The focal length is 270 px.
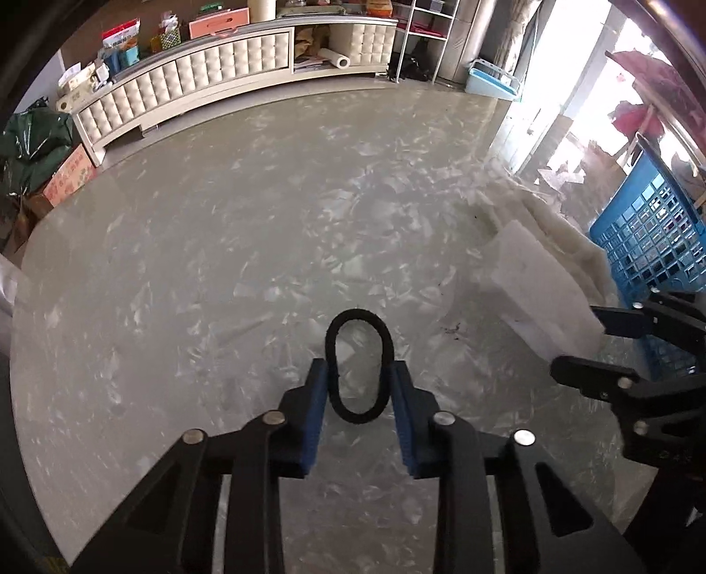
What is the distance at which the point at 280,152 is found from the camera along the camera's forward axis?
196mm

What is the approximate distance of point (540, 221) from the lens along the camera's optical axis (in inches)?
6.72

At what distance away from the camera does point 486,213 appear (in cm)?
19.1

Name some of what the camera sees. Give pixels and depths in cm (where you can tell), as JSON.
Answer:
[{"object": "glossy marbled bench", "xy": [221, 247], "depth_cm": 15.3}, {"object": "black hair tie", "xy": [360, 367]}]

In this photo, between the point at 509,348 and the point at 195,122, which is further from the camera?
the point at 195,122

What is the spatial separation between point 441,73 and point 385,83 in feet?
1.56

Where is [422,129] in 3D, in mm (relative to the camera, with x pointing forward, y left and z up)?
(239, -70, 174)

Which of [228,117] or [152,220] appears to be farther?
[228,117]

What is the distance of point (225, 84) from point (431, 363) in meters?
1.39

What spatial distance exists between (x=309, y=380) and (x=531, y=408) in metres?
0.13

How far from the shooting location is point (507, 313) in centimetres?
15.0

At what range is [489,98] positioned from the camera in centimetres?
34.2

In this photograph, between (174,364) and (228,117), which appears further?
(228,117)

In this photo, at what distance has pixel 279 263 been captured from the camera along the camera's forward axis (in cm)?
15.3

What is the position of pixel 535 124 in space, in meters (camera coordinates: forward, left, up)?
(0.336, -0.326, 0.310)

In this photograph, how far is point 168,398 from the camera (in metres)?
0.11

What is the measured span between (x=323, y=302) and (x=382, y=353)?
0.137 feet

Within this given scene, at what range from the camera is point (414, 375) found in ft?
0.44
